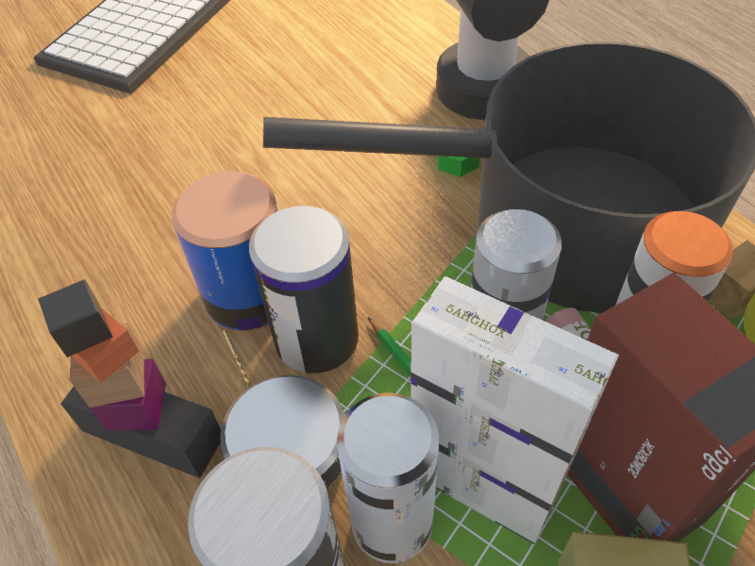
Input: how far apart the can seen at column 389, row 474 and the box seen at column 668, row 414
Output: 5.6 inches
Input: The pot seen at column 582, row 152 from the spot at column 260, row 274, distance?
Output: 14.4 inches
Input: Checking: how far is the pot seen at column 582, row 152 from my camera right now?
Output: 26.9 inches
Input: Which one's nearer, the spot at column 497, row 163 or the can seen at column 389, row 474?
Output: the can seen at column 389, row 474
